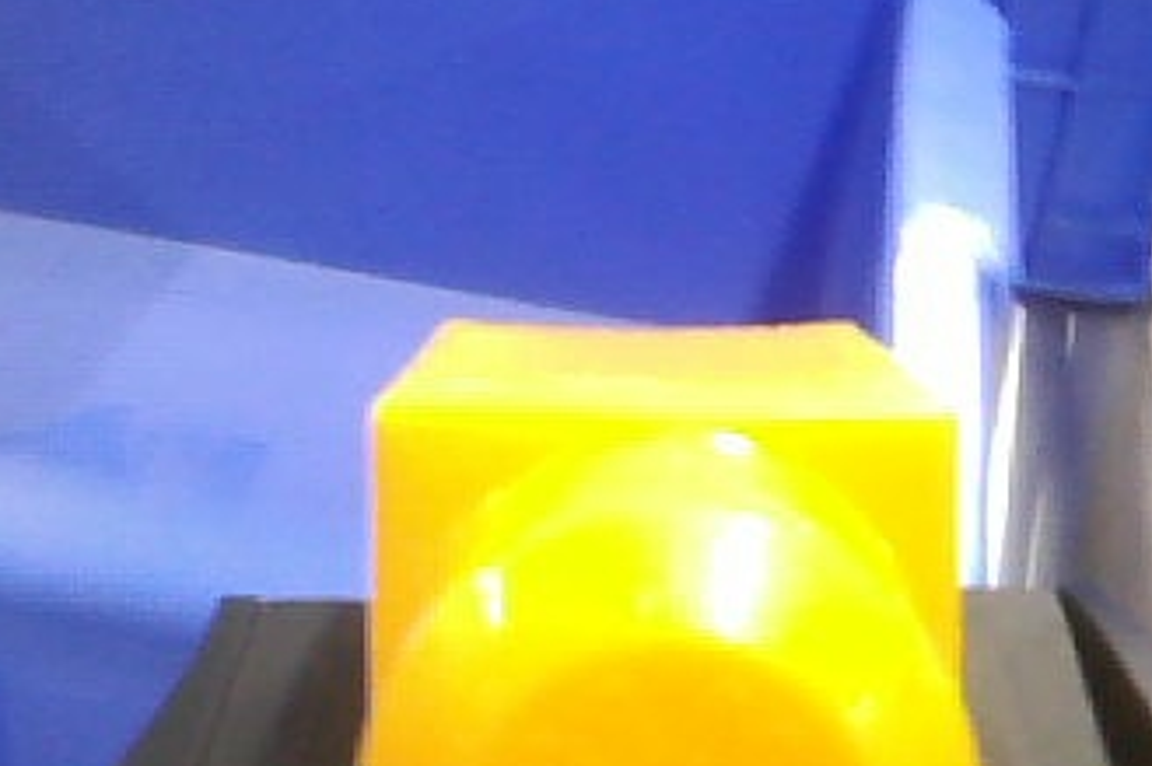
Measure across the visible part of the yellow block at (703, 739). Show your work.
Real span ~ 2.8 cm
Endpoints: (365, 739), (971, 739)
Span in the image = 971 - 365 = 606 px
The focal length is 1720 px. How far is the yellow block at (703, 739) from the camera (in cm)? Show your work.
Depth = focal length * real span / span in the image = 1720 * 2.8 / 606 = 7.9 cm
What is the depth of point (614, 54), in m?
0.541
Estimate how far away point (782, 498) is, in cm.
8.6
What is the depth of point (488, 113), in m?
0.557
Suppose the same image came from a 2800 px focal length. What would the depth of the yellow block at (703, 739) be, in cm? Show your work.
Depth = focal length * real span / span in the image = 2800 * 2.8 / 606 = 12.9 cm
